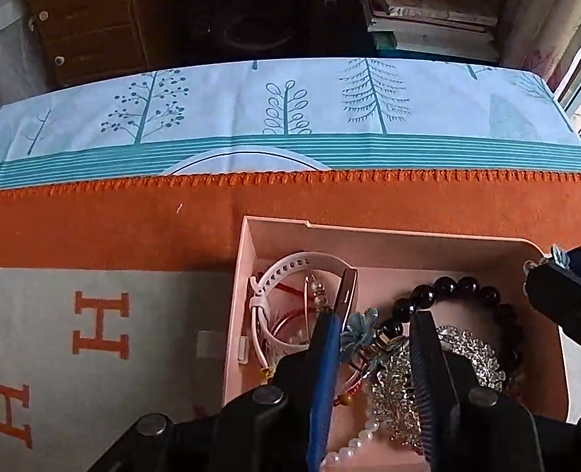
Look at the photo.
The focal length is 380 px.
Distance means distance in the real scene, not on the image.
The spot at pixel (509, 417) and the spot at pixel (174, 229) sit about 0.235 metres from each other.
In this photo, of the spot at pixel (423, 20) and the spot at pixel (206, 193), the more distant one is the spot at pixel (423, 20).
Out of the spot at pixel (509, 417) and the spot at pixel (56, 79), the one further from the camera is the spot at pixel (56, 79).
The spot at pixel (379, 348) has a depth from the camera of 0.200 metres.
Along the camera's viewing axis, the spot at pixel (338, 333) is 0.112 metres out.
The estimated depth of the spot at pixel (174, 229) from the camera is 0.258 metres.
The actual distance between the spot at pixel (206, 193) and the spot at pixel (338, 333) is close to 0.186 metres.
